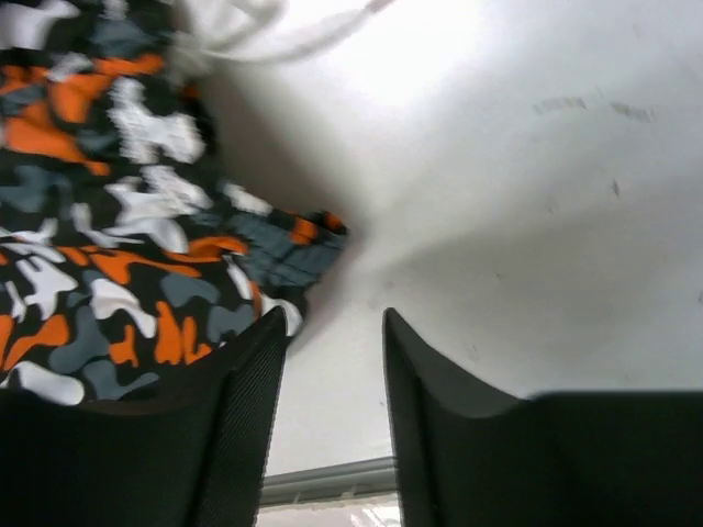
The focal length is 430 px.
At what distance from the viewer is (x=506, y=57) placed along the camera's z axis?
14.4cm

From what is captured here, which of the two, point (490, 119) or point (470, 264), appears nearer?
point (490, 119)

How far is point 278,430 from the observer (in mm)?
290

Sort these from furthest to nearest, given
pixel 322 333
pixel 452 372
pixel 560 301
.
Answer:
pixel 322 333 > pixel 560 301 > pixel 452 372

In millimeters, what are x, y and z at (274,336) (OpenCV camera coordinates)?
(-24, 20, 122)

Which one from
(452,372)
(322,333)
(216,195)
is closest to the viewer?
(452,372)

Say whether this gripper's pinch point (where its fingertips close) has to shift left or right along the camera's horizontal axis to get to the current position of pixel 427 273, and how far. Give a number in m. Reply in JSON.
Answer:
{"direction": "right", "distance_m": 0.038}

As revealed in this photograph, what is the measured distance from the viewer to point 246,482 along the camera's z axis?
9.1 cm

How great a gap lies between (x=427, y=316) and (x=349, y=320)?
0.04 m

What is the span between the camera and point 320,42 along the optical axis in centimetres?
15.9

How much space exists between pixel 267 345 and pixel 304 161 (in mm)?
99

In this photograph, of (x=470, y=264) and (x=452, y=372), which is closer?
(x=452, y=372)

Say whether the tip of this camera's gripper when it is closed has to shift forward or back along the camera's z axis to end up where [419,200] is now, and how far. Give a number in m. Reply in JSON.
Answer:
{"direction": "forward", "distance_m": 0.028}

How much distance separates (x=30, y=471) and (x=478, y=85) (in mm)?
157

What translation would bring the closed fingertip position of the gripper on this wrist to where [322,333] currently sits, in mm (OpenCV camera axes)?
(-12, 19, 82)

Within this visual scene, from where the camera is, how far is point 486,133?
0.515 feet

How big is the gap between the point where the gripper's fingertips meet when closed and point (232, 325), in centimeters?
5.2

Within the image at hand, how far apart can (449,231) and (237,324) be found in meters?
0.10

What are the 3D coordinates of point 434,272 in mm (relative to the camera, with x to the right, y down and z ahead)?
(35, 2, 192)

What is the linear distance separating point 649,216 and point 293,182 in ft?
0.46

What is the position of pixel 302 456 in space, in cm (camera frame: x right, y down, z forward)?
(-3.8, 13.1, 29.5)

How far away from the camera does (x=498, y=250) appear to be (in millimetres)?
177

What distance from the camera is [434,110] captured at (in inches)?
6.25

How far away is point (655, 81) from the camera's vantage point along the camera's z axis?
13.4 centimetres

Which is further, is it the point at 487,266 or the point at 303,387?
the point at 303,387

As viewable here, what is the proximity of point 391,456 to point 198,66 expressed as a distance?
0.24m

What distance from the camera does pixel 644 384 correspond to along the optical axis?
0.19m
